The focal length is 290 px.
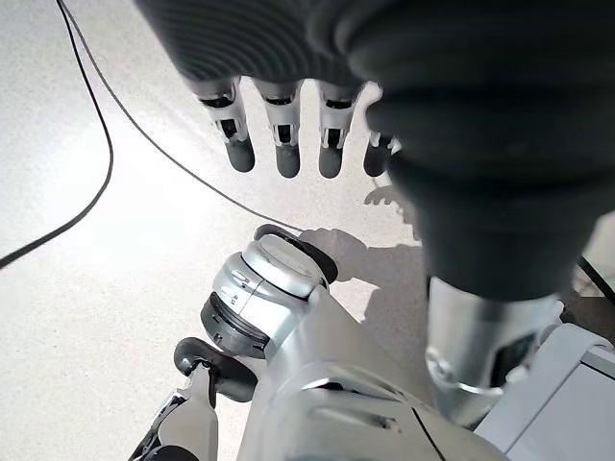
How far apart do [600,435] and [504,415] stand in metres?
0.15

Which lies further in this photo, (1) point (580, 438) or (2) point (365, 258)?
(2) point (365, 258)

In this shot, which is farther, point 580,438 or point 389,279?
point 389,279

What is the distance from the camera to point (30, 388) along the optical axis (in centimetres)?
60.6

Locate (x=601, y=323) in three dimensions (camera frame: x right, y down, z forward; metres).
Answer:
(0.754, 0.172, 0.737)

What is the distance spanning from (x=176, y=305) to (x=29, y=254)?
302 mm

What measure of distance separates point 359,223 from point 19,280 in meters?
0.71

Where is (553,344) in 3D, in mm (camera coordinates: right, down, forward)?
(504, 180, 590)

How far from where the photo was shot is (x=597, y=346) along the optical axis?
52.5 centimetres

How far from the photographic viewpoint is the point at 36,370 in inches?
23.74

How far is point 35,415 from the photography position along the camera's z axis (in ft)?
2.01

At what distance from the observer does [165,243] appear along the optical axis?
59.6cm

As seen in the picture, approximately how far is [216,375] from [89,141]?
513 mm

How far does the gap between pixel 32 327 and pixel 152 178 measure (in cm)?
38.9

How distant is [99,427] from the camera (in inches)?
24.60

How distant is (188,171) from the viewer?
22.90 inches

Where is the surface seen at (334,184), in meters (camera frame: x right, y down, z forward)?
(0.074, -0.158, 0.658)

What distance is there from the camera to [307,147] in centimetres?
64.1

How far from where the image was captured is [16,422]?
2.003 ft

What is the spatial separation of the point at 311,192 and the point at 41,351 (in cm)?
64.7
